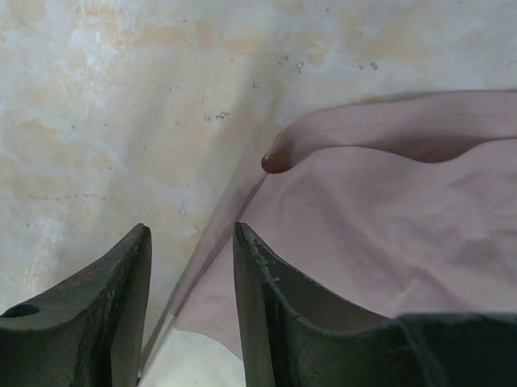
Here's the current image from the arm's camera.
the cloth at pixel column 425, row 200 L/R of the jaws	Right
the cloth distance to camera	6.6 inches
